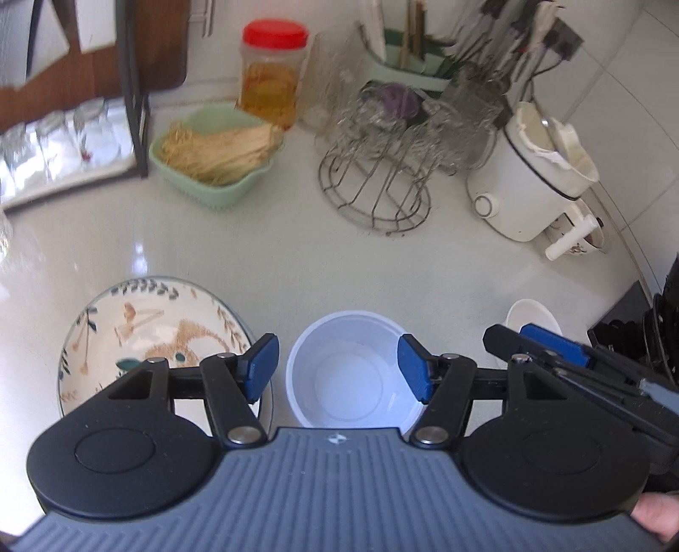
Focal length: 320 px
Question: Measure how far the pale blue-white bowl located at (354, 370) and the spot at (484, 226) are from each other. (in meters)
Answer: Around 0.325 meters.

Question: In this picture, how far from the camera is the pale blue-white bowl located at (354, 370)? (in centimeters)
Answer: The pale blue-white bowl located at (354, 370) sits about 30.3 centimeters away.

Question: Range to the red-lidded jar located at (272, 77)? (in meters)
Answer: Looks like 0.373 meters.

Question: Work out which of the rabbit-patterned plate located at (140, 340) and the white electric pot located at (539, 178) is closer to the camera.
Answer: Looks like the rabbit-patterned plate.

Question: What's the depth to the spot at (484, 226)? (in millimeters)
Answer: I'd say 475 millimeters.

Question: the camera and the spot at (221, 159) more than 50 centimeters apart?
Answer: no

